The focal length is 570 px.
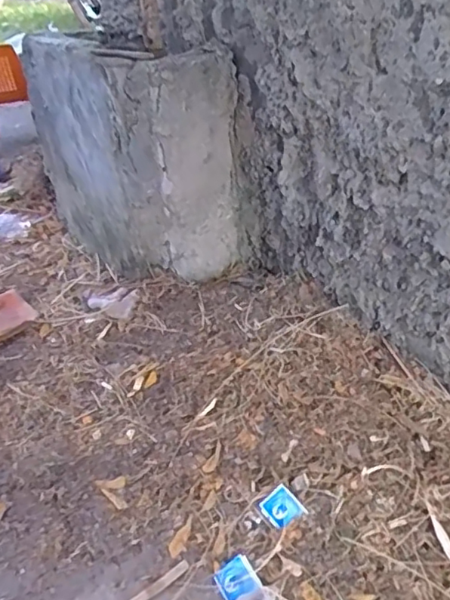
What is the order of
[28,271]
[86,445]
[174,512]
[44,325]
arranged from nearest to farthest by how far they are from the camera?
[174,512] → [86,445] → [44,325] → [28,271]

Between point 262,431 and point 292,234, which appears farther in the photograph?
point 292,234

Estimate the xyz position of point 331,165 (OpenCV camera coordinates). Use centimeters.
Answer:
(22.0, -27.9, 115.6)

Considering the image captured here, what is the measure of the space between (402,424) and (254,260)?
1.976 ft

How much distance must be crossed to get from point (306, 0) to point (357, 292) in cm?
60.4

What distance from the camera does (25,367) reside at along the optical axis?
138.6 centimetres

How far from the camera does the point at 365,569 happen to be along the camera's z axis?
2.904ft

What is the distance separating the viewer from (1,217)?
1.98 meters

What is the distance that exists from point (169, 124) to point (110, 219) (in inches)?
15.95

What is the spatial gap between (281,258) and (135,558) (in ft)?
2.48

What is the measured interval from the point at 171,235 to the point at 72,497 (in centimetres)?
63.9

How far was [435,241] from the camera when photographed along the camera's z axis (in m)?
1.03

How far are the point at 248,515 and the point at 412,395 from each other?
0.40m

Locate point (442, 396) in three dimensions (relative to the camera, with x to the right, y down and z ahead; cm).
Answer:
(43.3, 19.2, 112.1)

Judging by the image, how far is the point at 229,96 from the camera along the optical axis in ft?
4.25

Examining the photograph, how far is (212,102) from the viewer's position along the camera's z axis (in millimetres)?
1297

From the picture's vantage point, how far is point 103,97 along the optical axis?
1.32 metres

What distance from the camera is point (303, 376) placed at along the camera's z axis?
119.7cm

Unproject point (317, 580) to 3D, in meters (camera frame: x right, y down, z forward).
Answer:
(0.144, 0.434, 0.895)

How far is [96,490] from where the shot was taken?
1081 mm

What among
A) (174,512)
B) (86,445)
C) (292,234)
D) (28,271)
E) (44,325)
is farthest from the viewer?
(28,271)

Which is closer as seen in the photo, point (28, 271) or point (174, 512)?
point (174, 512)

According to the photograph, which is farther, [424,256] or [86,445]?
[86,445]
